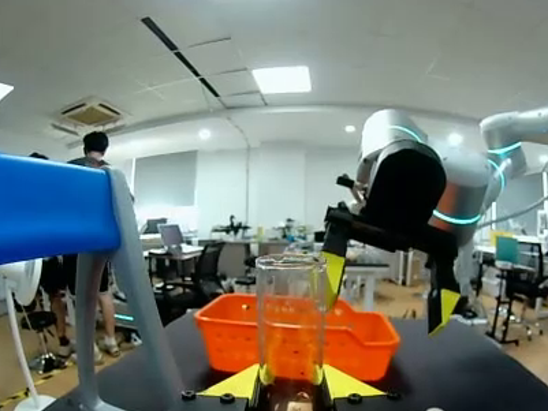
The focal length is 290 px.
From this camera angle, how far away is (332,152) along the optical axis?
521.4cm

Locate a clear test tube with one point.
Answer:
[290,316]

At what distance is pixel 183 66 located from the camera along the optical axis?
8.812 feet

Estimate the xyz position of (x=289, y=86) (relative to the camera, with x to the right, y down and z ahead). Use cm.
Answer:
(15.9, -140.9, 321.3)

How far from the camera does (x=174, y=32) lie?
207.9cm

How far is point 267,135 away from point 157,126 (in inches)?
72.34

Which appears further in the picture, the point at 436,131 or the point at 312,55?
the point at 436,131

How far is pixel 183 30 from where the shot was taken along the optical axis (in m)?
2.083

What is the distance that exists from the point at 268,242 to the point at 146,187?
120.71 inches

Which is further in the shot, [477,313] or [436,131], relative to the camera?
[436,131]

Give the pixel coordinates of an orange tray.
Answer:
(372,342)

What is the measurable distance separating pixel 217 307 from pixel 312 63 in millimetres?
2864

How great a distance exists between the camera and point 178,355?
42.1 centimetres

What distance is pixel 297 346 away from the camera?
8.8 cm

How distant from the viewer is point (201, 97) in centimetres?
351.2

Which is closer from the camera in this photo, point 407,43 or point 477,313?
point 477,313

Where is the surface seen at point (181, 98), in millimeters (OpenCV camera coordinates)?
(-1204, -1434, 3502)

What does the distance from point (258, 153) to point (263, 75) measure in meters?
2.411

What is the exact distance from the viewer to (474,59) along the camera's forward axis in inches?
80.61
